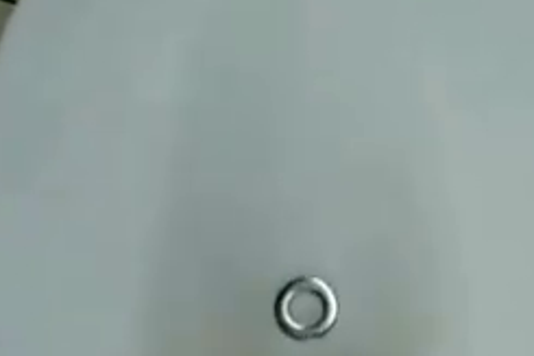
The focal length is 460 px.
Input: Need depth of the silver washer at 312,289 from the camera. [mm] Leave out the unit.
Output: 142
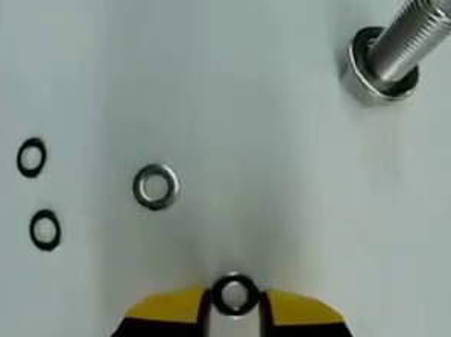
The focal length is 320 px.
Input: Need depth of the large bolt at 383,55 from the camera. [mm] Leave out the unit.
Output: 113
